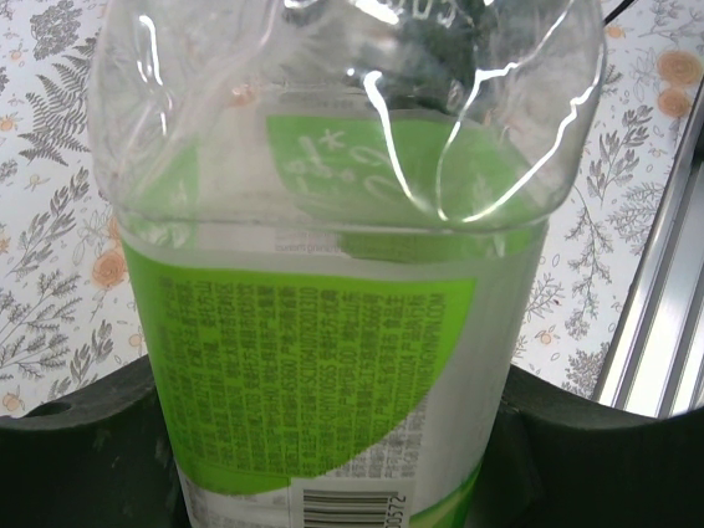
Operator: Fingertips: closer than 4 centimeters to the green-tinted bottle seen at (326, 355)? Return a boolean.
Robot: False
